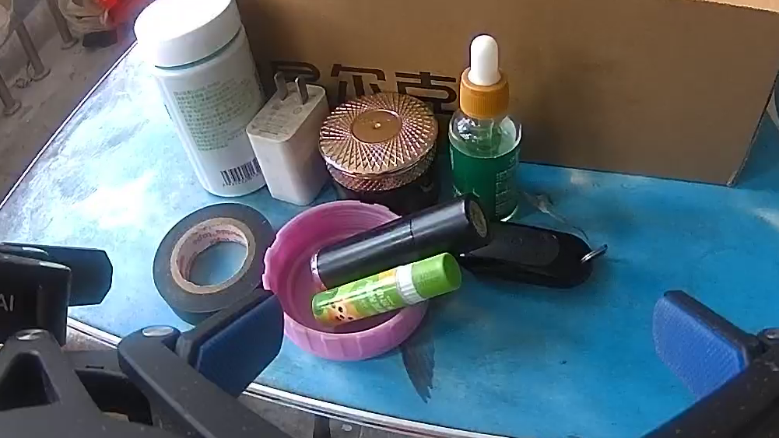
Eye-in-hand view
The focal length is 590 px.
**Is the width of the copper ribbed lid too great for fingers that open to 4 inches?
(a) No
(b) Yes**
a

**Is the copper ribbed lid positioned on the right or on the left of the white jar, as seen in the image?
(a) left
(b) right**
b

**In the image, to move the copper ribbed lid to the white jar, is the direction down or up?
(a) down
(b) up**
b

